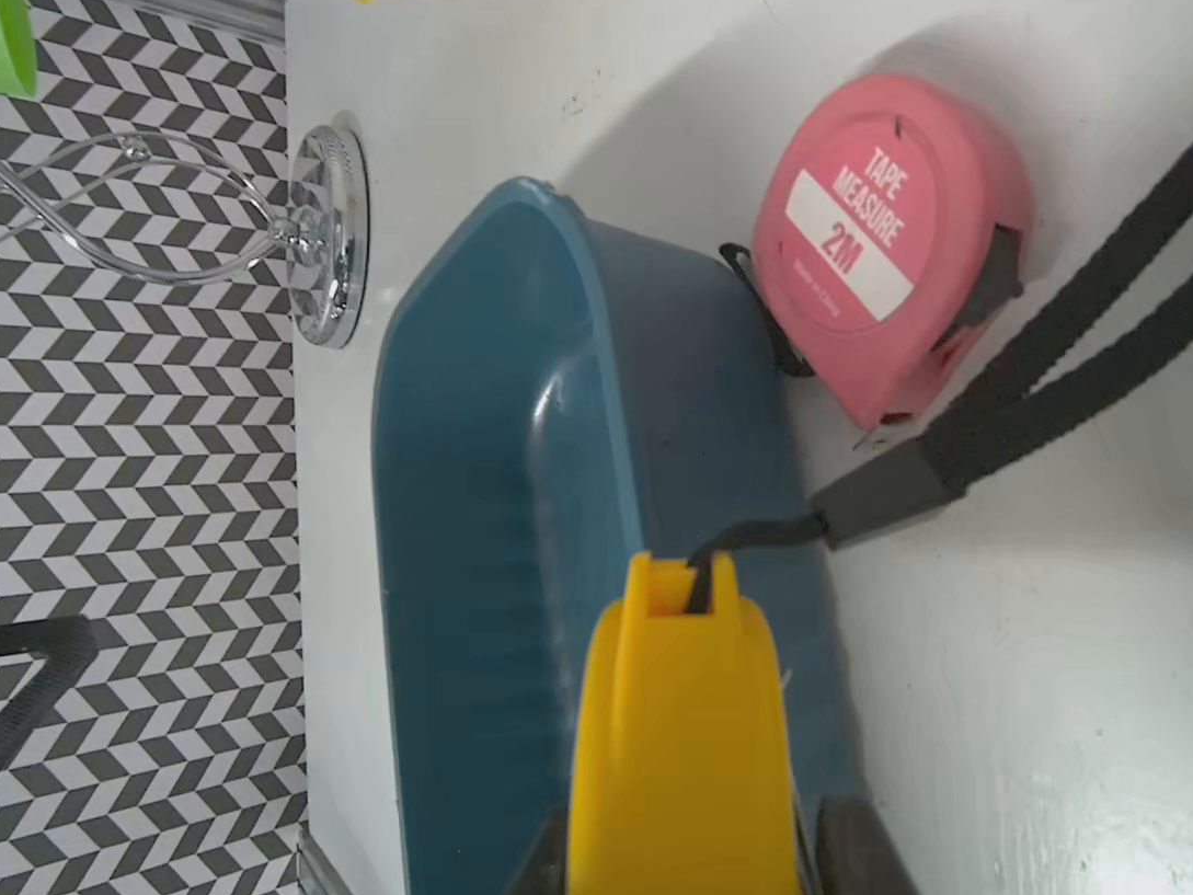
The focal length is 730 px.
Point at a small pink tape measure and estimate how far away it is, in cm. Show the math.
Position in the image: (897, 205)
Edge pixels: (782, 160), (988, 323)
Span in the image = sqrt((988 - 782)^2 + (323 - 160)^2) = 263 px
Actual span: about 5.7 cm
Distance from the camera = focal length * actual span / span in the image = 730 * 5.7 / 263 = 15.8 cm
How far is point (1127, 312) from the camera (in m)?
0.133
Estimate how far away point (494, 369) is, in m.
0.269
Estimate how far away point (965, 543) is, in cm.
15.7
